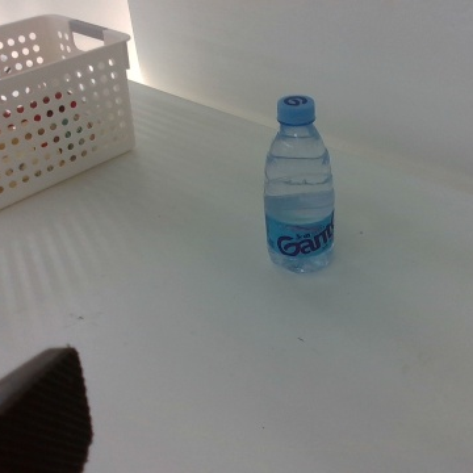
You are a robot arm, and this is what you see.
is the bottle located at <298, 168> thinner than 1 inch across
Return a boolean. false
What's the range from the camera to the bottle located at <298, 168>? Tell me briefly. Roughly 20.0 inches.
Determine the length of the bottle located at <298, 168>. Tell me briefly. Best guess, 6.5 inches.
